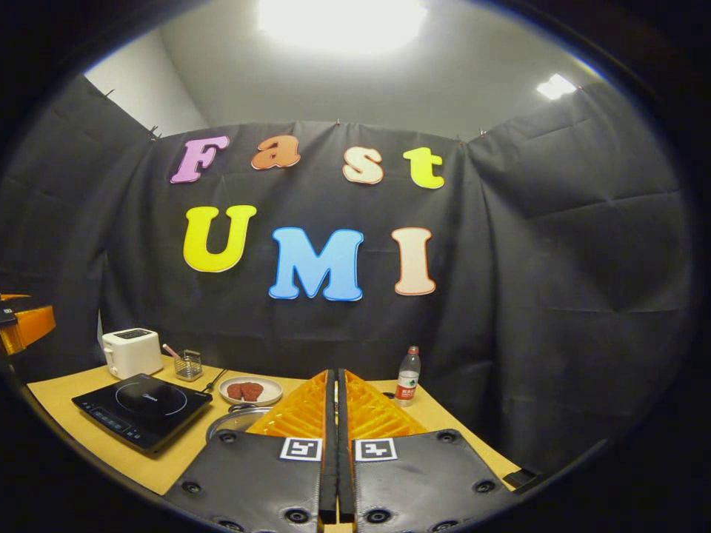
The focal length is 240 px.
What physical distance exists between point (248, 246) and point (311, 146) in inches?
24.17

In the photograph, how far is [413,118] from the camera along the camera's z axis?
1850 millimetres

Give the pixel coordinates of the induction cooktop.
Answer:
(141, 409)

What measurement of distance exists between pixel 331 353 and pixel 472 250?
0.756 meters

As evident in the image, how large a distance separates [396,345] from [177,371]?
0.833 metres

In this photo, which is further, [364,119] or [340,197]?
[364,119]

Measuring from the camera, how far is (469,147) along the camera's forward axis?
107.8 cm

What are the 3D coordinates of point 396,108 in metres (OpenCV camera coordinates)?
(0.418, -1.672, 1.740)

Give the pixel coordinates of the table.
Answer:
(84, 429)

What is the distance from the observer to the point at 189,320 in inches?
31.51

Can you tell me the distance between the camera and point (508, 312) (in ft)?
2.473

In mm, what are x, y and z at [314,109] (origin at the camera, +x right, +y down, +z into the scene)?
(-360, -1736, 1821)

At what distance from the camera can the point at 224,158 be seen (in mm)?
926

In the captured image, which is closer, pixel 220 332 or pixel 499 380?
pixel 499 380

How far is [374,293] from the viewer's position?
910mm

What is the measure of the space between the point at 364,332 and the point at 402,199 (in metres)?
0.650

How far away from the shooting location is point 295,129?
1.005 meters

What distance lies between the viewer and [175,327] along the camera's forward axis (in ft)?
2.561

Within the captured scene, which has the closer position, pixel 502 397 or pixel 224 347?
pixel 502 397
